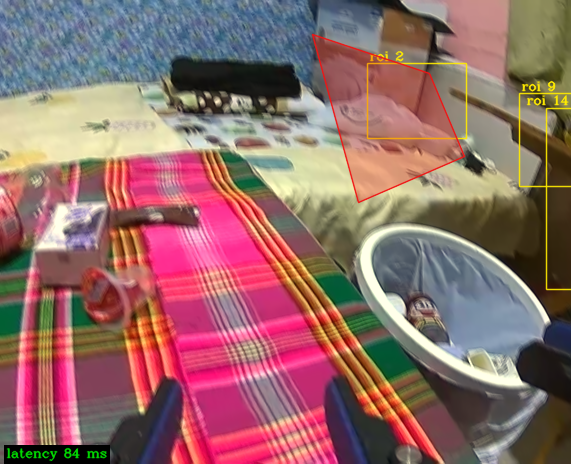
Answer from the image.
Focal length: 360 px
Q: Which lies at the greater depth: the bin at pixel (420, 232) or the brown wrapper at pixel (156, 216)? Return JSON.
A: {"result": "bin"}
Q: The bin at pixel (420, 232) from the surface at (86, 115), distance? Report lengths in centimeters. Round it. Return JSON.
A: {"result_cm": 96}
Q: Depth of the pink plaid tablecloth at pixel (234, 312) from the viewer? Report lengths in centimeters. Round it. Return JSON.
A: {"result_cm": 25}
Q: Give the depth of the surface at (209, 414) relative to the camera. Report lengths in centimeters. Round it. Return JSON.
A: {"result_cm": 18}
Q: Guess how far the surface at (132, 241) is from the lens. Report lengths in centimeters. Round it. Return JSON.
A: {"result_cm": 30}
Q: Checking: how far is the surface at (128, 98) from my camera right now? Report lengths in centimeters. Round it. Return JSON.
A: {"result_cm": 111}
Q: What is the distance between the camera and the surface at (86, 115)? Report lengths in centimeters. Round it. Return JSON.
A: {"result_cm": 92}
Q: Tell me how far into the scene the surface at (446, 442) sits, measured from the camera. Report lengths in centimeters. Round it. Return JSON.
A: {"result_cm": 19}
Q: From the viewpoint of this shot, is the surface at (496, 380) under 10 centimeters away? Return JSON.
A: {"result": false}
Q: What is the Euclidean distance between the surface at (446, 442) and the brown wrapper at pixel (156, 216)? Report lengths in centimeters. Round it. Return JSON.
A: {"result_cm": 30}
